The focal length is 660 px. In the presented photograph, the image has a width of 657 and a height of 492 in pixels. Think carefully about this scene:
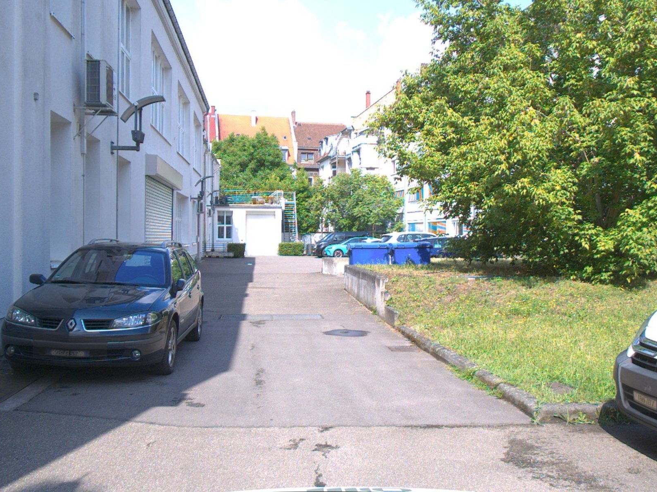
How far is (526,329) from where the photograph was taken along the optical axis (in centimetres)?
1043

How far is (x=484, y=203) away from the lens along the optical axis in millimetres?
12629

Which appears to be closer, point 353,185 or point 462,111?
point 462,111

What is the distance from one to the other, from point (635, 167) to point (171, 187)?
16.5 m

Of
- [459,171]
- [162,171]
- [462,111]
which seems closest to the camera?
[459,171]

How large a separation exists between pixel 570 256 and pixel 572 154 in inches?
104

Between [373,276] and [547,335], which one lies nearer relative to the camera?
[547,335]

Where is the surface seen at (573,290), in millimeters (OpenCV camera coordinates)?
(4622, 809, 12581)

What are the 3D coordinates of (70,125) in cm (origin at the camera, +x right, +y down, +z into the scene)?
(-436, -194, 1114)

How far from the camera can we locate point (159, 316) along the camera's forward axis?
7.47 metres

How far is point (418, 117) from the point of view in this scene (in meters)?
16.0

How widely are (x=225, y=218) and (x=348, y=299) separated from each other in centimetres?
3959

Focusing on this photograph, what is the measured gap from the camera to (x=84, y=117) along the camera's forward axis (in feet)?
38.3

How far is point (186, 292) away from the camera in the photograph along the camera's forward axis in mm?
8694

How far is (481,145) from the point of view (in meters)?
14.4

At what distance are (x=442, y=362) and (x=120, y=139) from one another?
30.0 ft

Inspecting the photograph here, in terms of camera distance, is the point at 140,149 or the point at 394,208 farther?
the point at 394,208

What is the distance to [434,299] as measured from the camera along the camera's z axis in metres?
13.2

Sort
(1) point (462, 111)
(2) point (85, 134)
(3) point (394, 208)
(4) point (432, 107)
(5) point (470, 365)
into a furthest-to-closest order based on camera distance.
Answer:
(3) point (394, 208) → (4) point (432, 107) → (1) point (462, 111) → (2) point (85, 134) → (5) point (470, 365)

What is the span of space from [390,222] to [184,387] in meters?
61.5

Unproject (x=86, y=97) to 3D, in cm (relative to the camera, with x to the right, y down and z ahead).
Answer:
(-433, -253, 1177)

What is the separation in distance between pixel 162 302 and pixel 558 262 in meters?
10.0

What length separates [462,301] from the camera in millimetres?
12593
